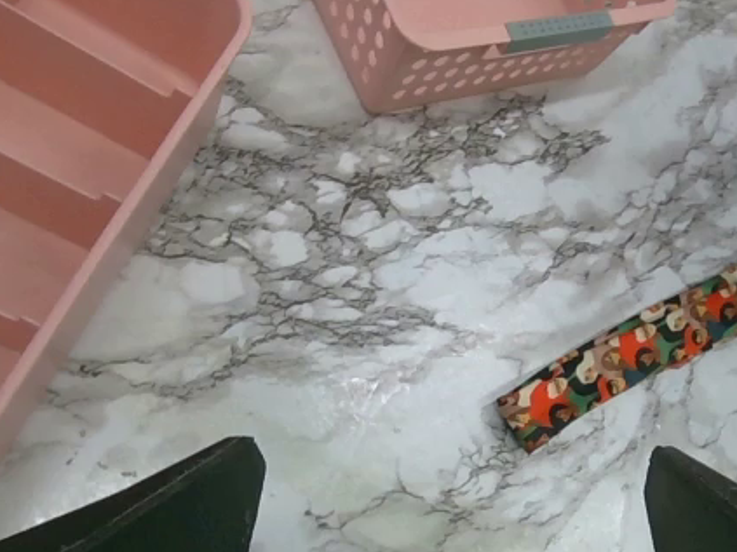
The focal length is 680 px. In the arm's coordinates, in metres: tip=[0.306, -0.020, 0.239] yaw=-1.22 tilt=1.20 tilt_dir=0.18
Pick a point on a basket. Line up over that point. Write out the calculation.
Basket: at (560, 21)
Spot straight below the gripper: (287, 534)
Error right in the image ≈ 0.118 m
Error up in the image ≈ 0.282 m
Image right, in the arm's axes = (cos(yaw), sin(yaw)) = (cos(-1.22), sin(-1.22)) = (0.344, -0.939)
Image up, in the arm's axes = (-sin(yaw), cos(yaw)) = (0.939, 0.344)
Move = error right × image right + error up × image up = 0.118 × (0.344, -0.939) + 0.282 × (0.939, 0.344) = (0.305, -0.014) m
New position = tip + move = (0.306, -0.020) + (0.305, -0.014) = (0.611, -0.034) m
Length of the move = √(0.305² + (-0.014)²) = 0.305 m
Lined up to begin with (within 0.02 m)? 0.305 ≥ 0.02, so no
